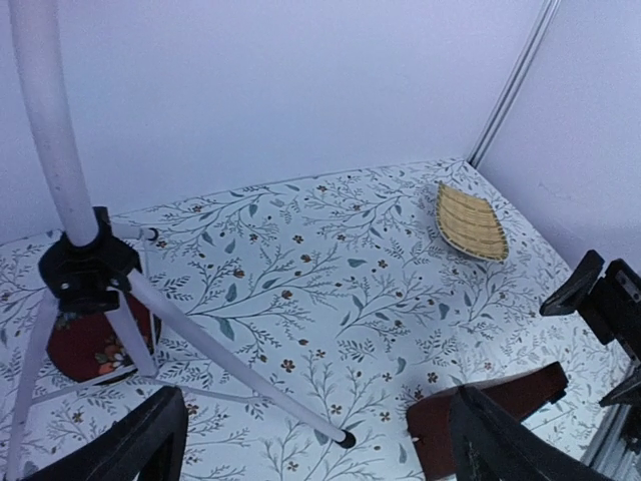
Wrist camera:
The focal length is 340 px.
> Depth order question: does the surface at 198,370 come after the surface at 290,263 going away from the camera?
No
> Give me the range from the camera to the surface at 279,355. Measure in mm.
Around 404 mm
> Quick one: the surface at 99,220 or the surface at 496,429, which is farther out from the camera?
The surface at 99,220
